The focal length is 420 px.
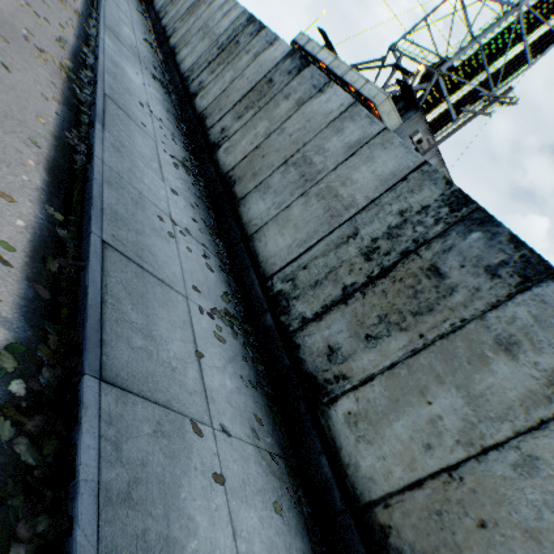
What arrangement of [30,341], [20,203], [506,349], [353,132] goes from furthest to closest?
1. [353,132]
2. [506,349]
3. [20,203]
4. [30,341]

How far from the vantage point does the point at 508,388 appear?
419 centimetres

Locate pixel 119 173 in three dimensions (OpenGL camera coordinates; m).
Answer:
(-2.30, 1.50, -5.96)

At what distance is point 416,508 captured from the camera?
4023mm

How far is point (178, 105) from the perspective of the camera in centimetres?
1331

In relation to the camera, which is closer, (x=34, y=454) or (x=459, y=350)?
(x=34, y=454)

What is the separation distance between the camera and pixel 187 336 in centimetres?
463

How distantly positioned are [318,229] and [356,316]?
6.05 ft

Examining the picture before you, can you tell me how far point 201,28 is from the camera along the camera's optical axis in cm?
1621

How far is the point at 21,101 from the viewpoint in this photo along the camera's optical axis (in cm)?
523

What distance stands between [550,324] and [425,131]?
21.9 meters

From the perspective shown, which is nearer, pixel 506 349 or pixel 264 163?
pixel 506 349

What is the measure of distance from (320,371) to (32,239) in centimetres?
367

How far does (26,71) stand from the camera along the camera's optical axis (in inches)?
234

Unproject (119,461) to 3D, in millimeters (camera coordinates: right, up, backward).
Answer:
(-1088, -1274, -2686)

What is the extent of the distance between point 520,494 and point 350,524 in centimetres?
156

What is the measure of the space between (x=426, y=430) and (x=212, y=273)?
379 centimetres

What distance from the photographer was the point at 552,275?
4569 mm

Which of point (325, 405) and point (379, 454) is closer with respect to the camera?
point (379, 454)

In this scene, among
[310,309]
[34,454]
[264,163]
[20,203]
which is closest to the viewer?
[34,454]

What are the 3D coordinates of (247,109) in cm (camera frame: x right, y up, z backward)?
(-78, 405, -1051)

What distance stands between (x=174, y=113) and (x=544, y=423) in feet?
39.0

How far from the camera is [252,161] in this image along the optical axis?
29.8ft
